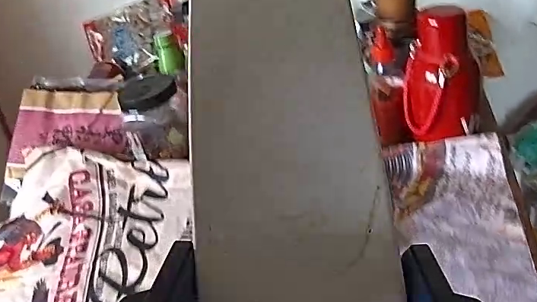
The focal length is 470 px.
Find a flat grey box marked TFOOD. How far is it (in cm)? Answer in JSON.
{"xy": [294, 199], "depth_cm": 11.1}
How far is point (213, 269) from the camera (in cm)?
10.4
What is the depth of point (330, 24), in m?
0.128
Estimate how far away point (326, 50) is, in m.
0.126
